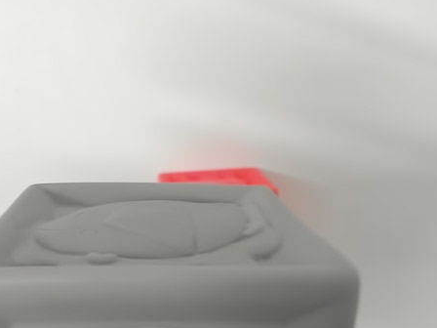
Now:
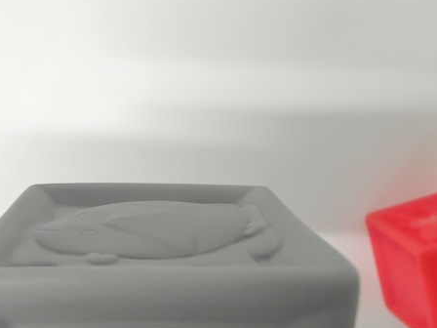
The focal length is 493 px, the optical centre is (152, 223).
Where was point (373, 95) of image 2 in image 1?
[181, 64]
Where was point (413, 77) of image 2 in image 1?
[218, 57]
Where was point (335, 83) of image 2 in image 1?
[150, 44]
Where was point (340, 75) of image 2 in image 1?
[156, 38]
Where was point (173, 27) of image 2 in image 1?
out of view
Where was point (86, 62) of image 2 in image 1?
out of view
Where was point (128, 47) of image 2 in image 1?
out of view
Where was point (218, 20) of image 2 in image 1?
out of view
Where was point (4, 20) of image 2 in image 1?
out of view
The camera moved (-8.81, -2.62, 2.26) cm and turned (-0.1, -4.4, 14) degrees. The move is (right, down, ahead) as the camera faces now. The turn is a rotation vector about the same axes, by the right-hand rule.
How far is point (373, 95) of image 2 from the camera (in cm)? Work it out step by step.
Same point in image 1: (181, 64)
Lens distortion: small
Corrected for the turn = (181, 64) rotated by (0.1, 4.4, -14) degrees = (179, 55)
Disparity in x = 179 - 373 = -194 px
Pixels from centre = 179 - 152 = 27 px
Depth = (focal length · move right - pixels from centre · move ahead) / disparity = (493 · (-8.81) - 27 · 2.26) / (-194) = (-4343.33 - 61.02) / (-194) = -4404.35 / (-194) = 22.7 cm
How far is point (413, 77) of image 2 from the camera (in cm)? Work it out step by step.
Same point in image 1: (218, 57)
Lens distortion: small
Corrected for the turn = (218, 57) rotated by (0.1, 4.4, -14) degrees = (214, 39)
Disparity in x = 214 - 413 = -199 px
Pixels from centre = 214 - 152 = 62 px
Depth = (focal length · move right - pixels from centre · move ahead) / disparity = (493 · (-8.81) - 62 · 2.26) / (-199) = (-4343.33 - 140.12) / (-199) = -4483.45 / (-199) = 22.5 cm
